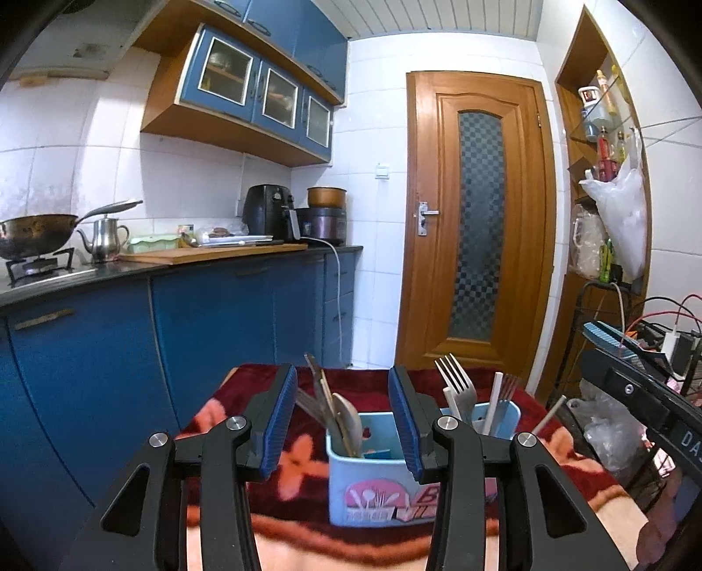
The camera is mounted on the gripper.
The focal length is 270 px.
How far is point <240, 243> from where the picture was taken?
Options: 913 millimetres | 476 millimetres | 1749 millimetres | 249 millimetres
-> 913 millimetres
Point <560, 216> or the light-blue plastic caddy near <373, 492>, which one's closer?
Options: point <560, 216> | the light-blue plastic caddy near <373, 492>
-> the light-blue plastic caddy near <373, 492>
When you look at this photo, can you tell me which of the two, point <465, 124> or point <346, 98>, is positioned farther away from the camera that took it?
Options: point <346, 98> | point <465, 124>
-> point <346, 98>
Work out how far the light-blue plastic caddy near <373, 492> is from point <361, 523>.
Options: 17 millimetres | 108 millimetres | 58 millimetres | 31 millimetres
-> 58 millimetres
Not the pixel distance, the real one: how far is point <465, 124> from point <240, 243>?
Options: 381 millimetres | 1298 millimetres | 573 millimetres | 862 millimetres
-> 1298 millimetres
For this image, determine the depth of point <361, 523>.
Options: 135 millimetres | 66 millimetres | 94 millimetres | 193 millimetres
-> 193 millimetres
